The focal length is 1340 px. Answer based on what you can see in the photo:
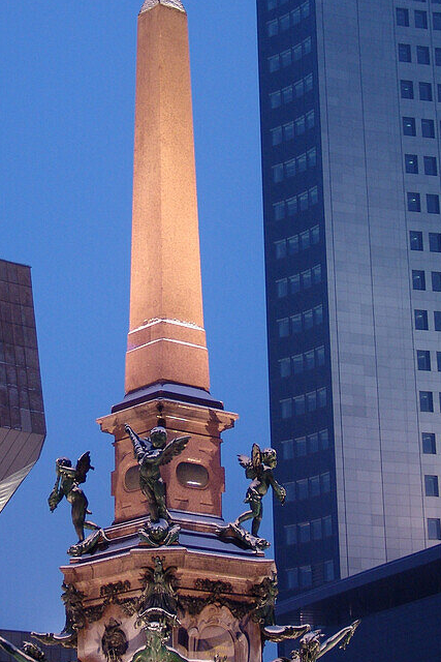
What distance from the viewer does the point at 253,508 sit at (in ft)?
63.6

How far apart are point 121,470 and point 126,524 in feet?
3.86

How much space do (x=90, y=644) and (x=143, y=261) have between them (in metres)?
6.36

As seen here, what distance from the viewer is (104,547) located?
61.9 ft

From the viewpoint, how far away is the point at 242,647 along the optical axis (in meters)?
18.4

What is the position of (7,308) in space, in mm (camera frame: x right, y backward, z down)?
(-7727, -48527, -804)

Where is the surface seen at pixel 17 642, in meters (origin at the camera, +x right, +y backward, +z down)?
(-8.01, -52.98, 12.25)

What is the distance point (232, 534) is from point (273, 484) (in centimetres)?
116

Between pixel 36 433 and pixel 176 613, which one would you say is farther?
pixel 36 433

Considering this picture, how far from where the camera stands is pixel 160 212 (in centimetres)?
2163

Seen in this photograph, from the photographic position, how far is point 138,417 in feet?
65.4

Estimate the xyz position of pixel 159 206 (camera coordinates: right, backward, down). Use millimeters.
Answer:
(-987, -21678, -2015)

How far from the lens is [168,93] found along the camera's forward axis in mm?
22452

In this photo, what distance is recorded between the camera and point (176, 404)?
1980 centimetres

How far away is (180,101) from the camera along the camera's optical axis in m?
22.6

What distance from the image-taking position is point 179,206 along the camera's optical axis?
71.7 ft

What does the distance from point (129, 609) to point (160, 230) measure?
637cm

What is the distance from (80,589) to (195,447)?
2649 mm

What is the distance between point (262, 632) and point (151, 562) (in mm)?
2059

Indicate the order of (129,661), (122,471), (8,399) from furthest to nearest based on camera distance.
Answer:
1. (8,399)
2. (122,471)
3. (129,661)

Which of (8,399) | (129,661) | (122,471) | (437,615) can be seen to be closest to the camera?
(129,661)

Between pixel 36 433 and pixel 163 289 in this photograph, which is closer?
pixel 163 289
